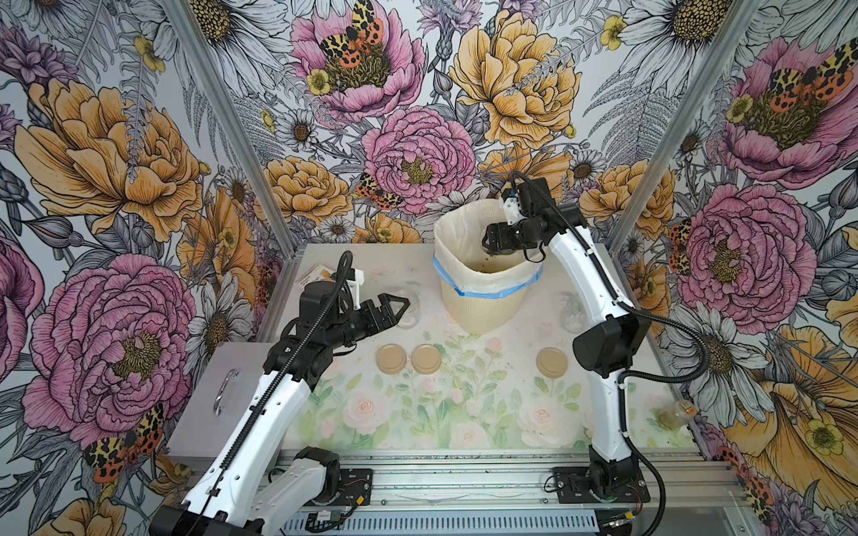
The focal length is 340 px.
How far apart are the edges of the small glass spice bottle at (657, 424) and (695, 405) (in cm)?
9.8
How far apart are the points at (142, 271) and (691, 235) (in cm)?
126.5
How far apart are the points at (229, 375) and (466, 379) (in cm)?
56.0
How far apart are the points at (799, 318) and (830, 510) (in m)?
0.330
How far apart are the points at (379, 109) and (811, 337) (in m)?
1.043
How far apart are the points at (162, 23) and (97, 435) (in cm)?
79.7
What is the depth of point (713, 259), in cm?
83.0
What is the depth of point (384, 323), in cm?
65.3
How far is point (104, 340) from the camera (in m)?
0.574
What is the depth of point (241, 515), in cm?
40.0
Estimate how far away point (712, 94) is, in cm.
83.1
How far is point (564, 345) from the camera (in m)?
0.985
